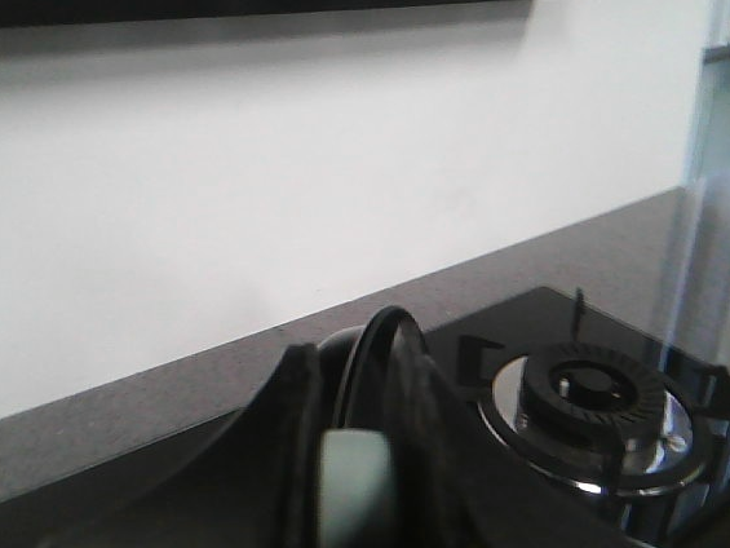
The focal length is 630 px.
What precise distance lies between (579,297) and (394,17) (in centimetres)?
36.6

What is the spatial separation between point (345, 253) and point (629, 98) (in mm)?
495

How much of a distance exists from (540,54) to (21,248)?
58.3cm

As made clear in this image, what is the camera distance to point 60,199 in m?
0.482

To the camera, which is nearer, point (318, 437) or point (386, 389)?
point (318, 437)

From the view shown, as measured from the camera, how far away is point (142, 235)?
53.4 centimetres

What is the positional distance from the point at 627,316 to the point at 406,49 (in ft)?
1.212

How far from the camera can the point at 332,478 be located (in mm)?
91

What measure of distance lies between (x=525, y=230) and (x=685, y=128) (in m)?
0.372

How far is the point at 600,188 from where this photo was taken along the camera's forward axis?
36.45 inches

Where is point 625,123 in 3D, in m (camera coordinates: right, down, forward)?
(0.371, -0.214, 0.901)

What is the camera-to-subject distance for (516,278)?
0.775 metres

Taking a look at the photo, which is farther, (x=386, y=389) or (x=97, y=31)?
(x=97, y=31)

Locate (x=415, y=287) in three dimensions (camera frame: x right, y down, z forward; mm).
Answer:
(60, 16, 755)

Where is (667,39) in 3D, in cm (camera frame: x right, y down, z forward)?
(42.4, -32.9, 88.6)

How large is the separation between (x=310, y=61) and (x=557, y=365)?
342 millimetres

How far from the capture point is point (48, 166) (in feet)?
1.533

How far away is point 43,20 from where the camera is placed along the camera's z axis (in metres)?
0.378

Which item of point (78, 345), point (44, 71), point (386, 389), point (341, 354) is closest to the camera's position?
point (386, 389)

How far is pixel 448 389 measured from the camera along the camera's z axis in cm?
10.3

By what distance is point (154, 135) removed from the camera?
0.504 meters

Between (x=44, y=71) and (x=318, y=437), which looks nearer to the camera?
(x=318, y=437)

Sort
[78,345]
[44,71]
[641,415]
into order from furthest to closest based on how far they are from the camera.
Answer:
1. [78,345]
2. [641,415]
3. [44,71]
